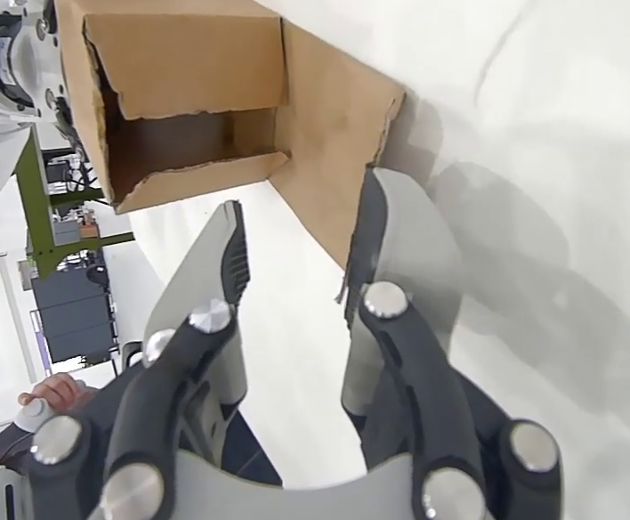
range delta the point at (212, 46) minus the point at (165, 363): 8cm
range delta the point at (2, 368) minus the point at (408, 279): 495cm
the point at (385, 436) distance from viewpoint: 8cm
the point at (78, 485) camera depth: 7cm
